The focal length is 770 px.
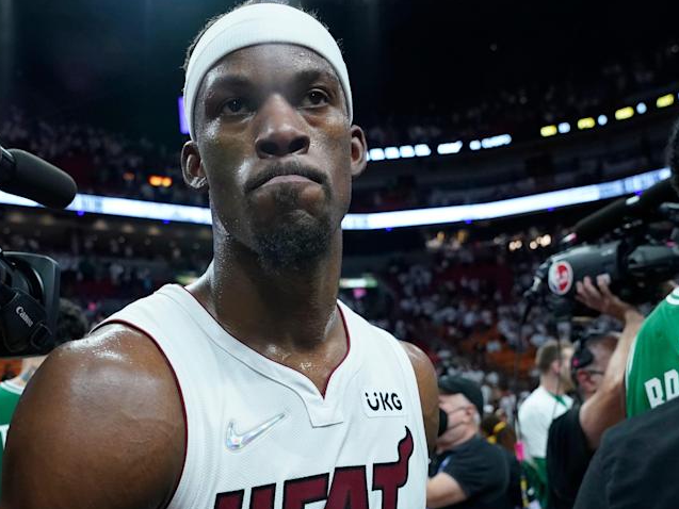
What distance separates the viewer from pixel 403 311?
2607cm

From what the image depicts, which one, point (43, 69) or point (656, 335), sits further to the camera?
point (43, 69)

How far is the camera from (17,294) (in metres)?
1.32

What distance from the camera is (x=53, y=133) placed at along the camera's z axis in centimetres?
2366

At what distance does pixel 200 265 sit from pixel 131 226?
8.71 ft

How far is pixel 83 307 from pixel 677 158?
19.6m

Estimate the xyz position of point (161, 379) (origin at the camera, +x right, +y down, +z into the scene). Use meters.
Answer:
(-0.34, 0.24, 1.44)

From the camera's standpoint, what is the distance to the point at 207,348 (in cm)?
157

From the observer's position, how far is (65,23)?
22.6 m

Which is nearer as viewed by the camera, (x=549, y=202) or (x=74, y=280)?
(x=74, y=280)

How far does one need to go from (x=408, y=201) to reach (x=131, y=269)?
10637 mm

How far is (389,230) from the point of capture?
29522 mm

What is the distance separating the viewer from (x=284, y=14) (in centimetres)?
185

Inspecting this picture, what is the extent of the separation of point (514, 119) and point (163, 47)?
1232 centimetres

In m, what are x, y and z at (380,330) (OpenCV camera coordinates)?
(0.11, 0.21, 2.09)

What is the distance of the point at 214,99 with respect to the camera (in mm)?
1761

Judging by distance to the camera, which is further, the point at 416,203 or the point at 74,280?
the point at 416,203

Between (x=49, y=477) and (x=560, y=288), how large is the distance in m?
2.31

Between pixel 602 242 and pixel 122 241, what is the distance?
23796 millimetres

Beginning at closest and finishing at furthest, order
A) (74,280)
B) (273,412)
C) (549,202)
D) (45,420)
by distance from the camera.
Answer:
(45,420) < (273,412) < (74,280) < (549,202)

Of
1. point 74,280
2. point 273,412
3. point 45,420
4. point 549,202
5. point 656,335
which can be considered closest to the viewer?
point 45,420

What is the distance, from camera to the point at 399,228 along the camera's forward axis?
29.3 m

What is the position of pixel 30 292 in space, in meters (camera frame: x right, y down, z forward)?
(-0.58, 0.07, 1.41)
